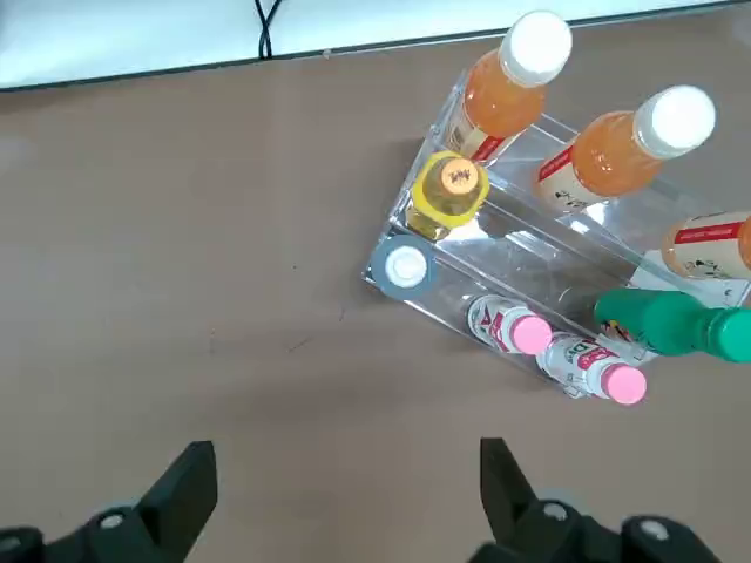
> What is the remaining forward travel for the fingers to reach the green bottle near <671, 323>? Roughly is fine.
Roughly 0.27 m.
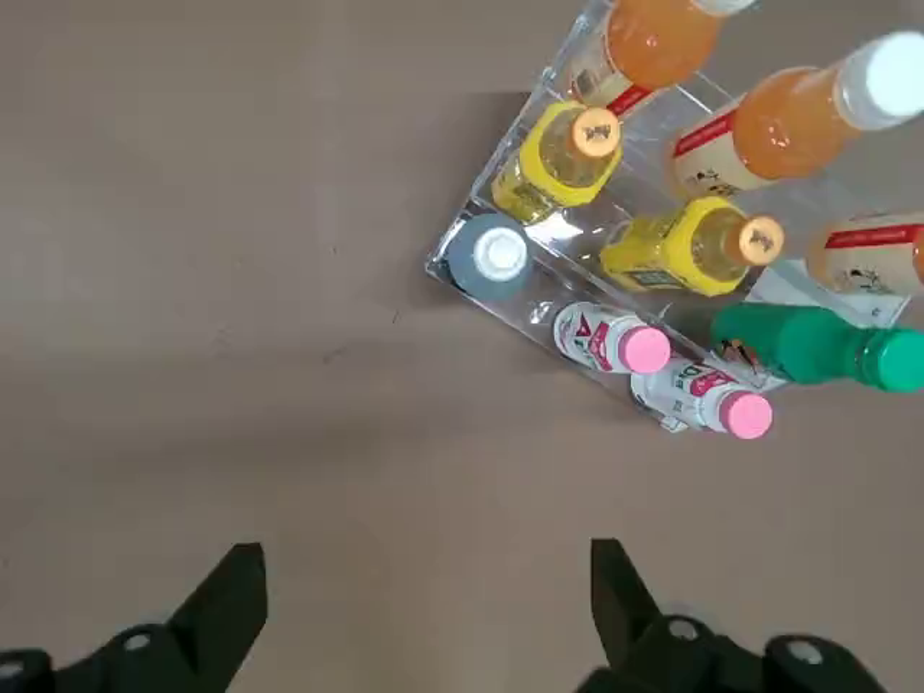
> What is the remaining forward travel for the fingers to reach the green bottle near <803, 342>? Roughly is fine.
Roughly 0.29 m.
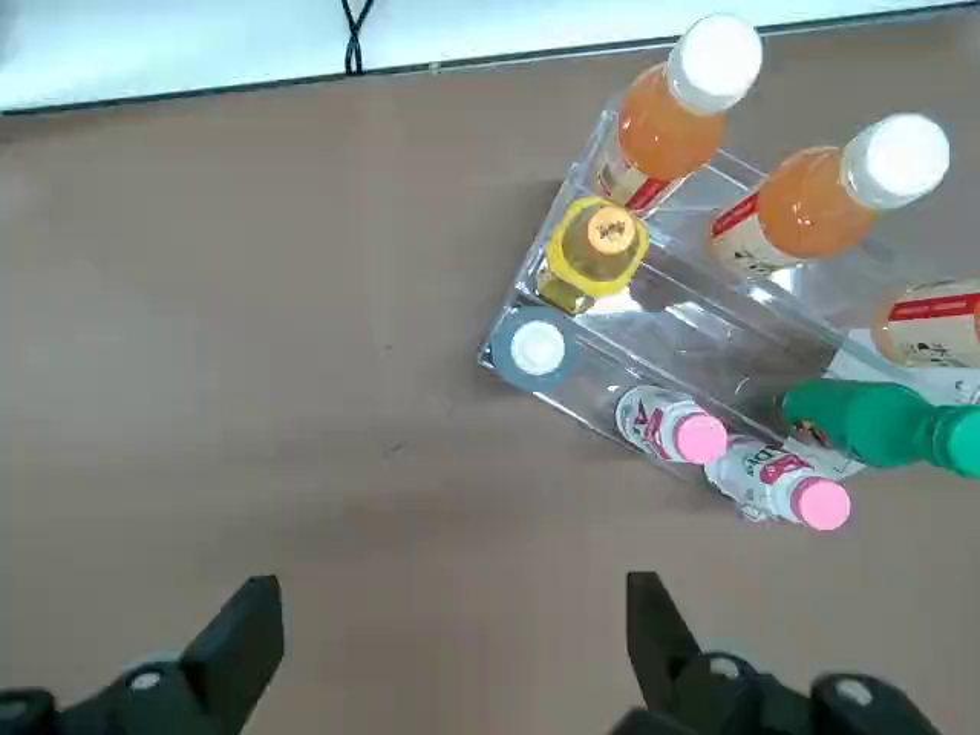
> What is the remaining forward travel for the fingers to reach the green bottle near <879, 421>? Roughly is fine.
Roughly 0.27 m.
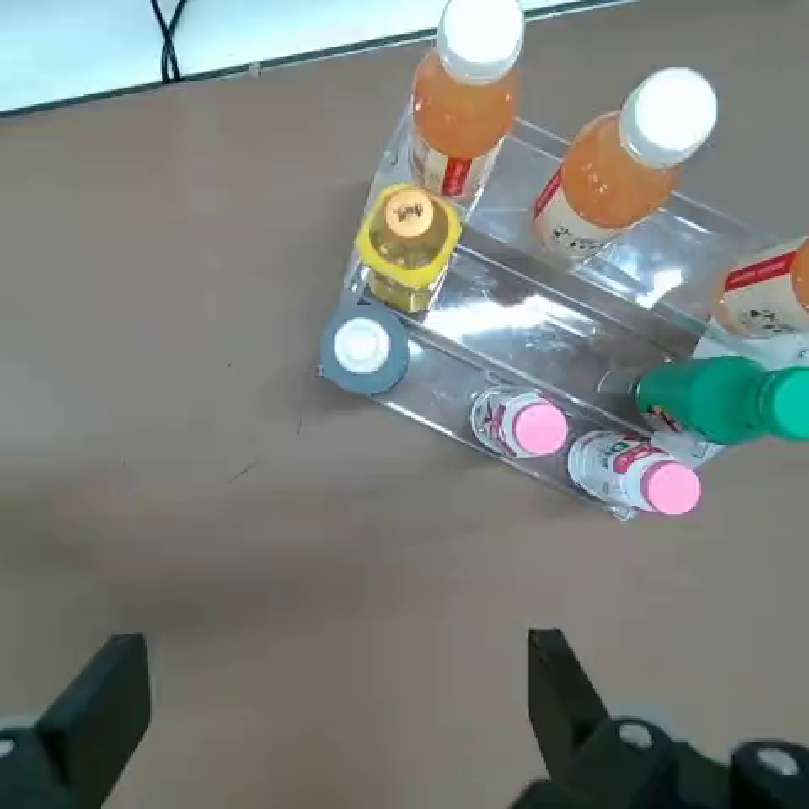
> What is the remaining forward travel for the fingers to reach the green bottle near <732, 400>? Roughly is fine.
Roughly 0.29 m.
